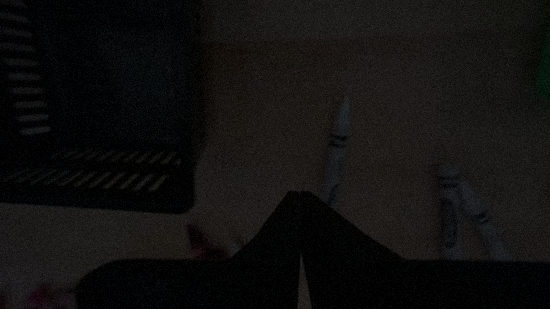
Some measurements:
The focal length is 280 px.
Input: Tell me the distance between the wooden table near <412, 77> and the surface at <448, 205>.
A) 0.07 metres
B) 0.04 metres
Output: A) 0.07 metres
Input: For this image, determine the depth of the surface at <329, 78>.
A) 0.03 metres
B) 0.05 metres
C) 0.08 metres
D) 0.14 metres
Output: D) 0.14 metres
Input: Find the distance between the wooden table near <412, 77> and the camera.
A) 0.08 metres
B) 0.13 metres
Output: B) 0.13 metres
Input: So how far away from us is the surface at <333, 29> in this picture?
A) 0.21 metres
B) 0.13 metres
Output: B) 0.13 metres
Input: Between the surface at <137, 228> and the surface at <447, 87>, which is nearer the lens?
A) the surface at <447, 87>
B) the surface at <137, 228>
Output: A) the surface at <447, 87>
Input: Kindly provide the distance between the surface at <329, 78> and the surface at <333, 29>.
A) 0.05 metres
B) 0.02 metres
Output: B) 0.02 metres
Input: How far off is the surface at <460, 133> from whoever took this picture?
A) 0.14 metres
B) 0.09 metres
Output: A) 0.14 metres
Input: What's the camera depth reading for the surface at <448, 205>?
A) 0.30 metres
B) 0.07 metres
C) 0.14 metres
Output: C) 0.14 metres
